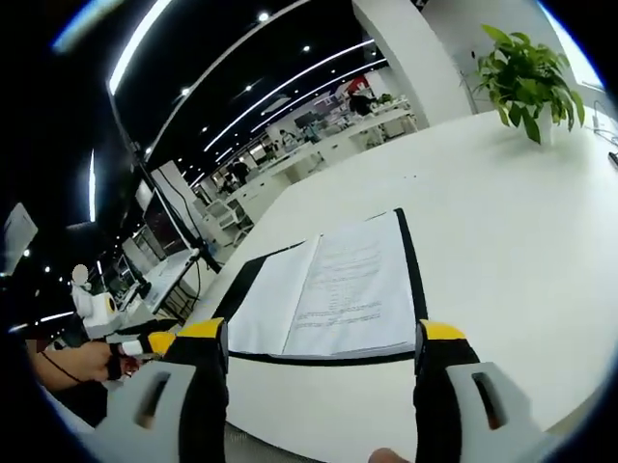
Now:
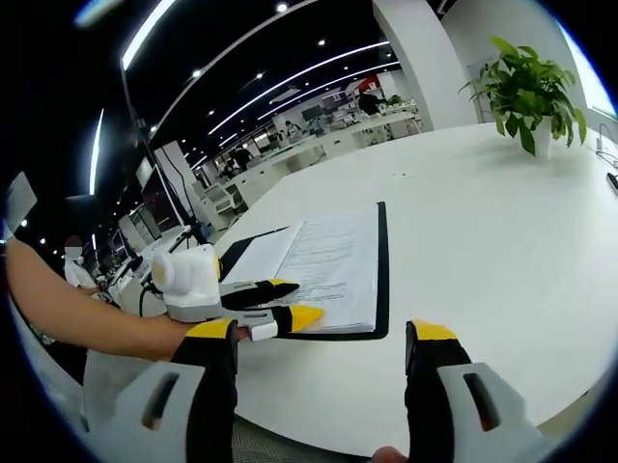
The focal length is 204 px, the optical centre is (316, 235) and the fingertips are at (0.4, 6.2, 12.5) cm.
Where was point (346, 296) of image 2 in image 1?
[383, 316]
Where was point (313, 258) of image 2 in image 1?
[338, 275]
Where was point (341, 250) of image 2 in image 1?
[367, 265]
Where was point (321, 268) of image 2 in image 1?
[348, 287]
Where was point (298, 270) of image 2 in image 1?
[324, 290]
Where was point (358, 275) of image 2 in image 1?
[392, 292]
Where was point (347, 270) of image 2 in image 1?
[378, 287]
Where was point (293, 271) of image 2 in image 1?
[318, 291]
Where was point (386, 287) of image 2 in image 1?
[423, 302]
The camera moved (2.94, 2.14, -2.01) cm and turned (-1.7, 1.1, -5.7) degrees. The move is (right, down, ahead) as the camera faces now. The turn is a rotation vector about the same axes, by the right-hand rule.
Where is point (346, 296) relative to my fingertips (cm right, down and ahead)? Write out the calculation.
In image 1: (383, 316)
Lens distortion: too large to triangulate
Depth by eye ≈ 25.4 cm
Right of the camera ≈ 3.8 cm
Down from the camera ≈ 7.9 cm
From the fingertips = (right, down, depth) - fingertips = (3.8, 7.9, 25.4) - (0.4, 6.2, 12.5) = (3.4, 1.7, 12.9) cm
If I closed now, would that point be between the fingertips? no
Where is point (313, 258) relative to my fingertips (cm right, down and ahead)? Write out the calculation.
In image 1: (338, 275)
Lens distortion: small
Corrected for the turn = (338, 275) rotated by (1.7, -1.1, 5.7) degrees = (330, 270)
Parallax in x = 330 - 313 = 17 px
Pixels from centre = 330 - 316 = 14 px
Depth = (focal length × move right - pixels from centre × move ahead) / parallax = (204 × 2.94 - 14 × (-2.01)) / 17 = (599.76 - (-28.14)) / 17 = 627.9 / 17 = 36.9 cm
Right of the camera = (x - centre x) × depth / focal length = (313 - 316) × 36.9 / 204 = -0.5 cm
Down from the camera = (y - centre y) × depth / focal length = (258 - 235) × 36.9 / 204 = 4.2 cm
From the fingertips = (right, down, depth) - fingertips = (-0.5, 4.2, 36.9) - (0.4, 6.2, 12.5) = (-0.9, -2.0, 24.4) cm
If I closed now, would that point be between the fingertips? no
